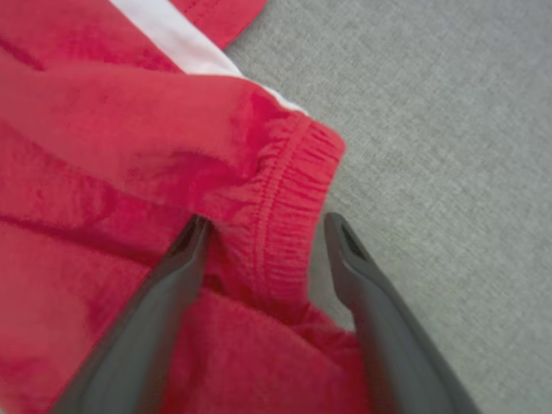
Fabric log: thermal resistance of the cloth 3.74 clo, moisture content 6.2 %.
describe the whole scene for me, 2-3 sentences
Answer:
A crumpled red garment with a white stripe covers the left and bottom of the view, lying on a speckled grey surface. Its gathered elastic edge sits near the middle. Two blurry dark gripper fingers come in from the bottom, one on either side of that edge.
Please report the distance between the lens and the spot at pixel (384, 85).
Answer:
10.9 cm or so.
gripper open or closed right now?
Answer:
Open, fingers apart
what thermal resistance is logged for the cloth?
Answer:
The logged thermal resistance is 3.74 clo.
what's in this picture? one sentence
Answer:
A close-up of a red garment with an elastic edge and a white stripe on a grey surface, with two dark gripper fingers in front of it.
